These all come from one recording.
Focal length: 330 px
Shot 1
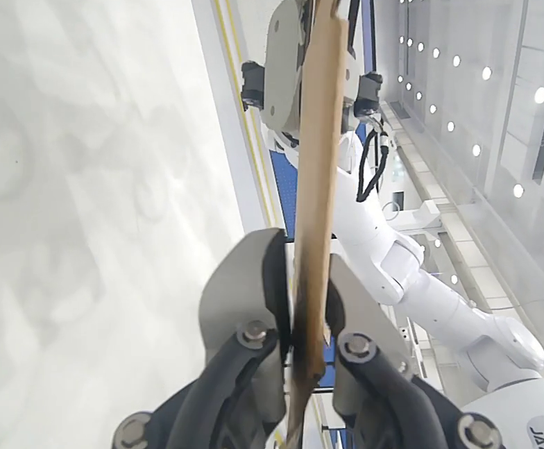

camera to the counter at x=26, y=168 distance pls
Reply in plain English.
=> In this image, the depth of the counter at x=26, y=168 is roughly 9.5 inches.
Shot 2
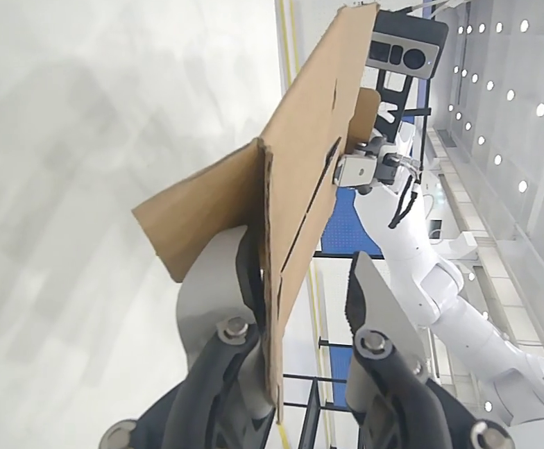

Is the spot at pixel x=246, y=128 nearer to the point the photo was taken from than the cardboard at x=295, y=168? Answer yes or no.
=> No
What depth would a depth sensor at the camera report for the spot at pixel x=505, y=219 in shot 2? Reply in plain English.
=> The estimated depth of the spot at pixel x=505, y=219 in shot 2 from the camera is 216.8 inches.
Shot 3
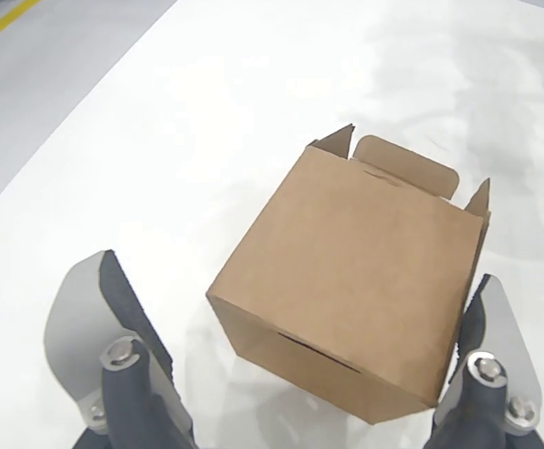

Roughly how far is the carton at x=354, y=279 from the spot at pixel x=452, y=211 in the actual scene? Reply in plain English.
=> The carton at x=354, y=279 and the spot at pixel x=452, y=211 sit about 2.1 inches from each other.
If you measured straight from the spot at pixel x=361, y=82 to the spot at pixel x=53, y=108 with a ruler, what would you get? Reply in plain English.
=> The vector from the spot at pixel x=361, y=82 to the spot at pixel x=53, y=108 has a length of 53.3 inches.
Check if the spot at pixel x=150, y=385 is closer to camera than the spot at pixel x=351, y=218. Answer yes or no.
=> Yes
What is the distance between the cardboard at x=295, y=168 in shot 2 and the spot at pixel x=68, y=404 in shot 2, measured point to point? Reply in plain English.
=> The real-world distance between the cardboard at x=295, y=168 in shot 2 and the spot at pixel x=68, y=404 in shot 2 is approximately 8.2 inches.
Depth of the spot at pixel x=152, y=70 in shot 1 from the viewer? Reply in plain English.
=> The distance from the camera to the spot at pixel x=152, y=70 in shot 1 is 16.8 inches.
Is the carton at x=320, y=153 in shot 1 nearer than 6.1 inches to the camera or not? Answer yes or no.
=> Yes
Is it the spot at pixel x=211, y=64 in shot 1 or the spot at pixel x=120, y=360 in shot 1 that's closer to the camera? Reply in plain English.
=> Measured from the camera, the closer of the spot at pixel x=211, y=64 in shot 1 and the spot at pixel x=120, y=360 in shot 1 is the spot at pixel x=120, y=360 in shot 1.
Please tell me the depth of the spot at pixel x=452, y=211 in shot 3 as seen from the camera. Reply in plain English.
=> In camera coordinates, the spot at pixel x=452, y=211 in shot 3 has a depth of 4.9 inches.
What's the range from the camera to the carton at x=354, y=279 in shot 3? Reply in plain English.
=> The carton at x=354, y=279 in shot 3 is at a depth of 4.2 inches.
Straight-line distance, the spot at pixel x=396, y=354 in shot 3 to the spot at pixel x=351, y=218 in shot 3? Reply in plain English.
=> A straight line from the spot at pixel x=396, y=354 in shot 3 to the spot at pixel x=351, y=218 in shot 3 would be 1.9 inches long.
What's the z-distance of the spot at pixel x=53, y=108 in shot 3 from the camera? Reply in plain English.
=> The spot at pixel x=53, y=108 in shot 3 is at a depth of 51.5 inches.
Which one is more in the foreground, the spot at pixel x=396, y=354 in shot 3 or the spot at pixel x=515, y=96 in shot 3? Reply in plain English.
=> Checking the spot at pixel x=396, y=354 in shot 3 against the spot at pixel x=515, y=96 in shot 3, the one with less depth is the spot at pixel x=396, y=354 in shot 3.
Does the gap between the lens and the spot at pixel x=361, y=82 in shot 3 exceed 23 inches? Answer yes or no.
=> No
